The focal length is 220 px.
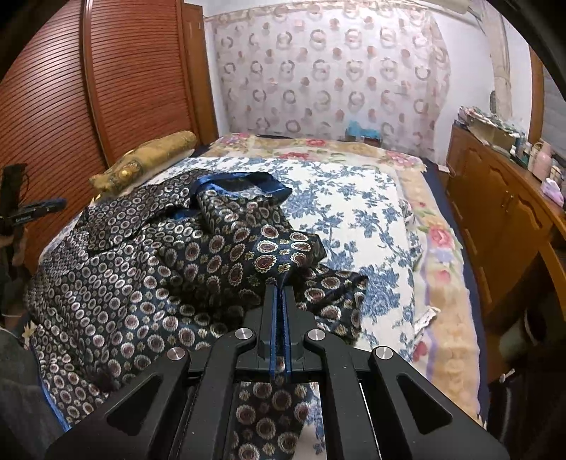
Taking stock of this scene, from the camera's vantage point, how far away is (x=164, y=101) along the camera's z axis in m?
0.987

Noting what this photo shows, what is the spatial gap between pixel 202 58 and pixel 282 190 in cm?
213.8

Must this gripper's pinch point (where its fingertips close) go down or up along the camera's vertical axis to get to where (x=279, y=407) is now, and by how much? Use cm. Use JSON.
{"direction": "down", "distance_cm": 7.3}

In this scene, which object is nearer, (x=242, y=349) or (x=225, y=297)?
(x=242, y=349)

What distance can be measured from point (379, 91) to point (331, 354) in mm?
2055

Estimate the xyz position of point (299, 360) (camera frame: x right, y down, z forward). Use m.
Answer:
(0.008, 0.044, 0.068)

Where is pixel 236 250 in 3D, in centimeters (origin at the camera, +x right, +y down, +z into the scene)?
(-3.2, 1.2, 17.0)

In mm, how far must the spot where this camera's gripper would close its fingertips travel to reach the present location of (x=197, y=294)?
90

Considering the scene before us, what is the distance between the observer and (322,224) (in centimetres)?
26.5

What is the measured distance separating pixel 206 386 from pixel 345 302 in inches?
4.87

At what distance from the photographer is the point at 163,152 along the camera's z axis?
17.72 inches

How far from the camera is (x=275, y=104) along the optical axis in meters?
1.853

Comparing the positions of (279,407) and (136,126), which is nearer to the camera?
(279,407)

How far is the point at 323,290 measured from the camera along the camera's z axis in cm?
15.1

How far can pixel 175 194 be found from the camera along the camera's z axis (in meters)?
0.325

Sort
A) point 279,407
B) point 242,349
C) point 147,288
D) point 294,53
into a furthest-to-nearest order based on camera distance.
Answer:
1. point 294,53
2. point 147,288
3. point 279,407
4. point 242,349

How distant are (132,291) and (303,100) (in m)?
2.066

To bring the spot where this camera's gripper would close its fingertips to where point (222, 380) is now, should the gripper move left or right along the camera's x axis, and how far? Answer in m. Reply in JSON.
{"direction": "left", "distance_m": 0.017}

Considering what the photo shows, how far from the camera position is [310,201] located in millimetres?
306

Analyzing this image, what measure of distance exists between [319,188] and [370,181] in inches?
3.79

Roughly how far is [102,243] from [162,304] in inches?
7.58

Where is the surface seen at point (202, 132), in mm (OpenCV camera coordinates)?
(-537, -747, 1395)

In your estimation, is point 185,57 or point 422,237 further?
point 185,57

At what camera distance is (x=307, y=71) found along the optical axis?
1542mm

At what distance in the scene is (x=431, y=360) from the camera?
301 millimetres

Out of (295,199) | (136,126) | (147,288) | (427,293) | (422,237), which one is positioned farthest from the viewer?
(136,126)

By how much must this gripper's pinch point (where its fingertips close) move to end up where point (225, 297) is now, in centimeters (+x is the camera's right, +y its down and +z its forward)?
(-4.1, 1.2, 3.2)
